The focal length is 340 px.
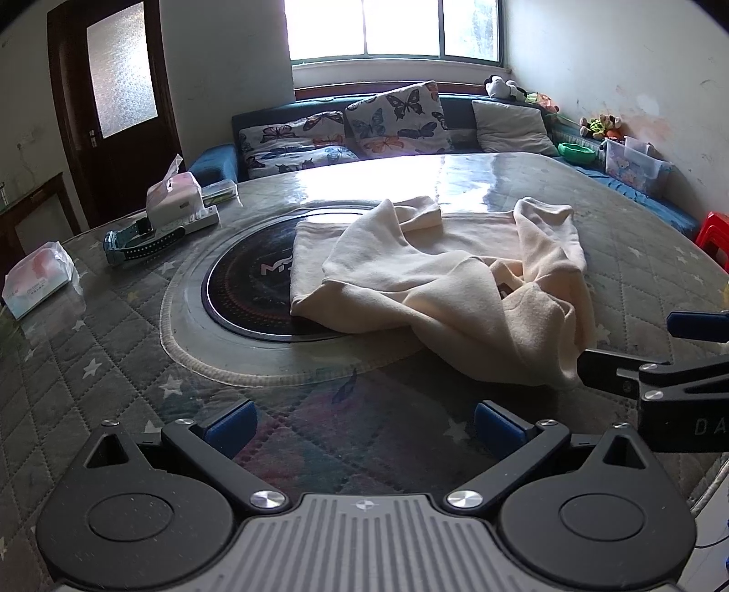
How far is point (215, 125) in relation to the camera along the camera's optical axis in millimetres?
1675

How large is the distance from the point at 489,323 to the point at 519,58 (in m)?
3.451

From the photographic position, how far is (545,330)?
0.149 m

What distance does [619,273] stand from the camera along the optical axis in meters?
0.291

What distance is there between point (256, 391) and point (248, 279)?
5.74 inches

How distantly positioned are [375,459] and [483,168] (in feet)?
1.878

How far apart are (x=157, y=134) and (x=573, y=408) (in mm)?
2512

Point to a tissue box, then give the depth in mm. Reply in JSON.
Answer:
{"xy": [173, 193], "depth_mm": 409}

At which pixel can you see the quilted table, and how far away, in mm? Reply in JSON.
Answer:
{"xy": [114, 364], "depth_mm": 232}

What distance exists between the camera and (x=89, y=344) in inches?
9.95

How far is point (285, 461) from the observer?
0.172m

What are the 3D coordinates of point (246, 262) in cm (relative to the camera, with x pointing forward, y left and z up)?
(34.5, 12.9, 6.2)

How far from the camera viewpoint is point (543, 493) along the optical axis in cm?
5.6

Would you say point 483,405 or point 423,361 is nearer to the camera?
point 483,405

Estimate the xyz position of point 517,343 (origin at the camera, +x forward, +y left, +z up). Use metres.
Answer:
(0.156, -0.074, -0.011)

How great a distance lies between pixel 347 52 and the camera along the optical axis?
2.157m

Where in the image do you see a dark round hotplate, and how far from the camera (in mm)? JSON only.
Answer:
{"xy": [246, 291], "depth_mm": 305}

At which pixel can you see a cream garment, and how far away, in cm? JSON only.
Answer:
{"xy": [438, 283], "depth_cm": 21.8}

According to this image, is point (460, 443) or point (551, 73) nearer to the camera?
point (460, 443)

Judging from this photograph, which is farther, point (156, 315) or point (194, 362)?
point (156, 315)

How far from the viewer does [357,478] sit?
6.45 inches
